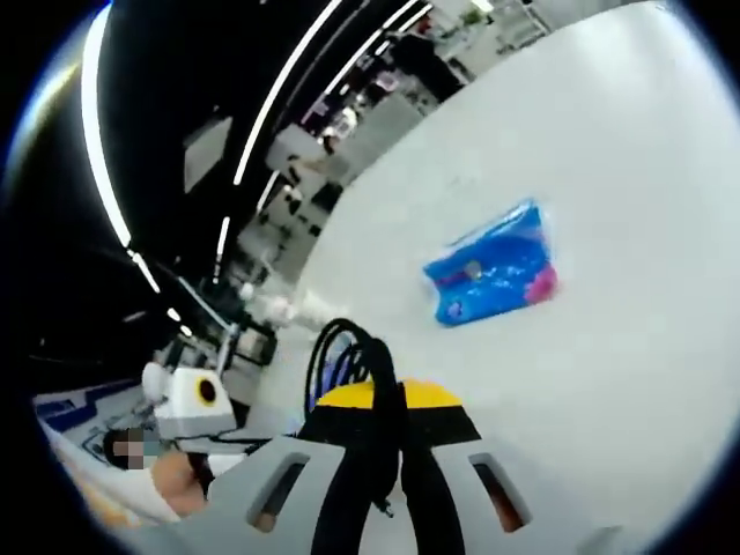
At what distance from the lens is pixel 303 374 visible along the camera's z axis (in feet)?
1.420

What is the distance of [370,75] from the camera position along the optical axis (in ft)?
7.937

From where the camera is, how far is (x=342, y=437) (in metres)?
0.061

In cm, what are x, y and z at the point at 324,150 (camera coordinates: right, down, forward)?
(-82.8, -173.1, 317.5)

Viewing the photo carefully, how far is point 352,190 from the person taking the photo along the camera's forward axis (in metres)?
1.016

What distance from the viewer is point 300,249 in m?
4.646

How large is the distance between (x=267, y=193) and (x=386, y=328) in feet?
14.557

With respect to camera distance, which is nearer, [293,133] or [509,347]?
[509,347]

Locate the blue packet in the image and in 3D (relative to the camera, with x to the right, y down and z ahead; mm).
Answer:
(491,278), at (101, 6, 211)

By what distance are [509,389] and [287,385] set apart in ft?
1.549

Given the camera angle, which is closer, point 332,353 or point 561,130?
point 561,130

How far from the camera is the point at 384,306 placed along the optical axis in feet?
1.121

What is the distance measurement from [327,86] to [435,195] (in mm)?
3635

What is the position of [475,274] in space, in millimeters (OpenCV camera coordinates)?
(90, 3, 225)

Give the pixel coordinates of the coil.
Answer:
(345, 350)

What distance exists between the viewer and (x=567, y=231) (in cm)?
16.9

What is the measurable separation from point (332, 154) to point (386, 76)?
1.276m

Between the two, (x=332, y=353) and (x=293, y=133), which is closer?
(x=332, y=353)

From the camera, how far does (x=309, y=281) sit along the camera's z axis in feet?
2.498
